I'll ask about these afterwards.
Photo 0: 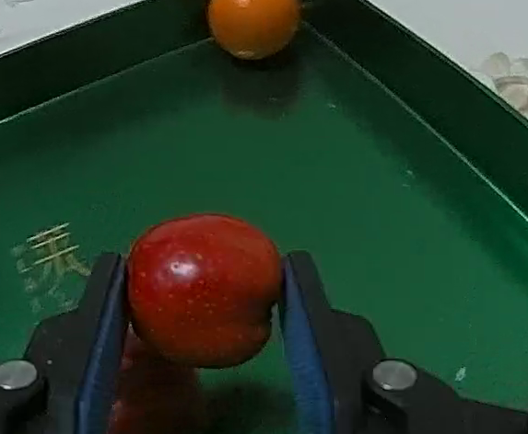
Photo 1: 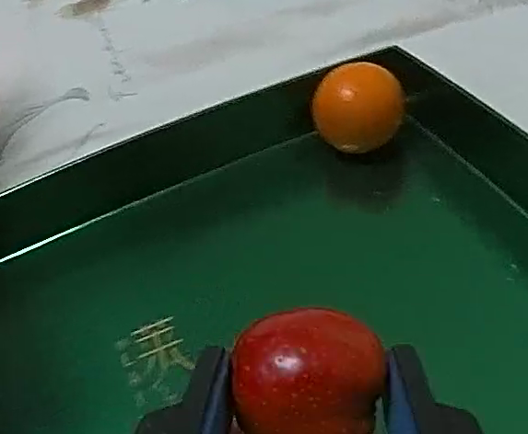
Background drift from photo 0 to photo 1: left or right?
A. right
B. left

A.

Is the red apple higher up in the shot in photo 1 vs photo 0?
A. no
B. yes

A.

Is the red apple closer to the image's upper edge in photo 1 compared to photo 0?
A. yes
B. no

B.

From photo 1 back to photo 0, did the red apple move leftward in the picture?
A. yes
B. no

A.

